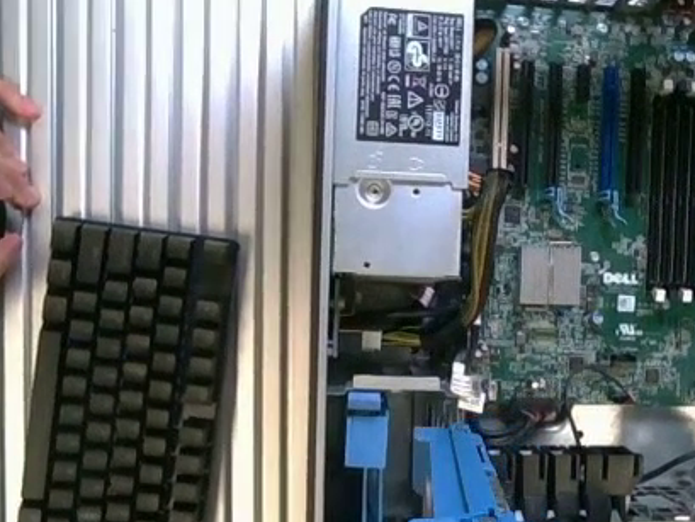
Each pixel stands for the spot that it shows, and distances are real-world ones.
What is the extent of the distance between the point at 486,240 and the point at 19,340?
33.9 cm

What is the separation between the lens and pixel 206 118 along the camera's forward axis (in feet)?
1.668

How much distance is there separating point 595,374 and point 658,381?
49 millimetres

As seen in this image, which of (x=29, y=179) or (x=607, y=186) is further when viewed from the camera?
(x=29, y=179)

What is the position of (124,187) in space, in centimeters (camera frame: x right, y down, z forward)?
(-15.8, -5.1, 50.5)

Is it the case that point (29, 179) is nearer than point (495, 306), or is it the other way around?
point (495, 306)

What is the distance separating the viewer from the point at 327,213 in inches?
12.89

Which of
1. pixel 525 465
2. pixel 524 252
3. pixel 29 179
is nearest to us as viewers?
pixel 525 465

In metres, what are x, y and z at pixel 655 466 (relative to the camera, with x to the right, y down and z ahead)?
(0.236, 0.157, 0.479)

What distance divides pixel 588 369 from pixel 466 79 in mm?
248

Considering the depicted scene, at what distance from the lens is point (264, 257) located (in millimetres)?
501

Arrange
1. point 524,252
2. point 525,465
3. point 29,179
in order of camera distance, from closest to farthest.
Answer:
1. point 525,465
2. point 524,252
3. point 29,179

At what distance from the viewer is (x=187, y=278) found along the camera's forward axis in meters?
0.467

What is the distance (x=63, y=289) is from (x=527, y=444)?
340mm

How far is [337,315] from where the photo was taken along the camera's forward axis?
35.3 cm

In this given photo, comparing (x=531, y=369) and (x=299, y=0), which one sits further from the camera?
(x=299, y=0)

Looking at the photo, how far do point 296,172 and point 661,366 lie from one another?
12.06 inches

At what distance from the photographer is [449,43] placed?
13.18 inches

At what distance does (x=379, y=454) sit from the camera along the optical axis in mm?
334

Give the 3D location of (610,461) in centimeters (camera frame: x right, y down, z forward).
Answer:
(16.4, 12.5, 39.4)

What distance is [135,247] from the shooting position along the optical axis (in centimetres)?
47.2

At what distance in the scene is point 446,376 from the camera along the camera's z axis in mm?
419

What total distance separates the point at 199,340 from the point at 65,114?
192 mm
